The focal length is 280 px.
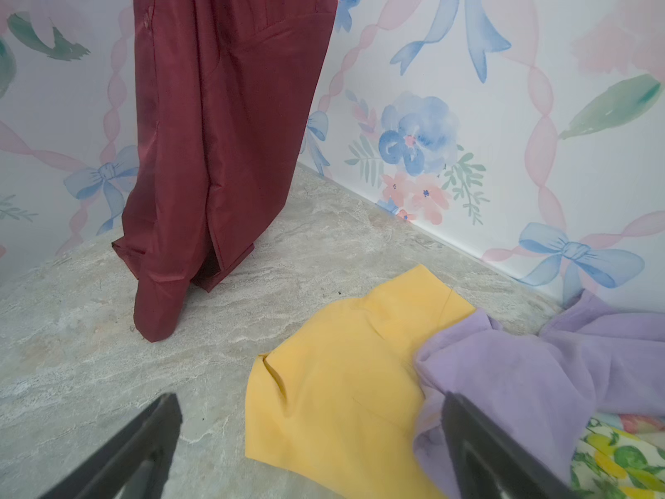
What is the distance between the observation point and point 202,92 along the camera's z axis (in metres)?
0.236

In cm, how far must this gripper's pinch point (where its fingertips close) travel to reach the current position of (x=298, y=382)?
21.9

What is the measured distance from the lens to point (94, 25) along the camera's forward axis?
0.407m

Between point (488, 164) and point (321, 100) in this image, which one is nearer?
point (488, 164)

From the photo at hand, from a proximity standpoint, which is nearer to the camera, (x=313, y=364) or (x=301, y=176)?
(x=313, y=364)

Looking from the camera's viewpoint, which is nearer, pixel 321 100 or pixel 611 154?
pixel 611 154

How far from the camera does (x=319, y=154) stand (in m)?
0.695

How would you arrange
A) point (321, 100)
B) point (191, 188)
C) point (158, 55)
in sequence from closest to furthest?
point (158, 55)
point (191, 188)
point (321, 100)

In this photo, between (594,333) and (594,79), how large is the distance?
300 mm

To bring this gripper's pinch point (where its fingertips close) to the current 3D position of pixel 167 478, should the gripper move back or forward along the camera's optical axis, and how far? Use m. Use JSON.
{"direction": "back", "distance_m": 0.018}

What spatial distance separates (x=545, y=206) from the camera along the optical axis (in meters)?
0.454

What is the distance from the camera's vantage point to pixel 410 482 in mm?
248

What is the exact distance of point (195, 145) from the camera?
249 mm

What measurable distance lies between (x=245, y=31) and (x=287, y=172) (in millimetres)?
157

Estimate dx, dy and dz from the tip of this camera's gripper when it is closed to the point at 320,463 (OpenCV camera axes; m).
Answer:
(-0.004, 0.146, 0.179)

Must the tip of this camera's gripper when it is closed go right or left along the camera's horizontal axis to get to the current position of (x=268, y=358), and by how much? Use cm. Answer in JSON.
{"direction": "left", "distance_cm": 6.8}

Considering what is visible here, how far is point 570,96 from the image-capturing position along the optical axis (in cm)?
38.1

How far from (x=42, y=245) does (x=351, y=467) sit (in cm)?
62.7

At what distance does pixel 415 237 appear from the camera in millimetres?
561

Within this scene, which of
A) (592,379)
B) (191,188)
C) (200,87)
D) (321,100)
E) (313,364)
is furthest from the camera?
(321,100)

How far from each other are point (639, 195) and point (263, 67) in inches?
18.98

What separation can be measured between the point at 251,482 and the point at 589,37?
0.598 metres

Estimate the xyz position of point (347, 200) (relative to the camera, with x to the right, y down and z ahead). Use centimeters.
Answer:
(2.9, -10.2, 62.5)

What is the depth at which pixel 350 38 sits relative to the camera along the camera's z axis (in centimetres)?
51.3

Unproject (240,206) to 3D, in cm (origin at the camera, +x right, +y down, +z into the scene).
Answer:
(-11.6, -4.9, 33.6)

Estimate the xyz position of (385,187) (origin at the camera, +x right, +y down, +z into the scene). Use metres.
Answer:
(0.111, -0.127, 0.618)

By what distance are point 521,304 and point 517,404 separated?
245 mm
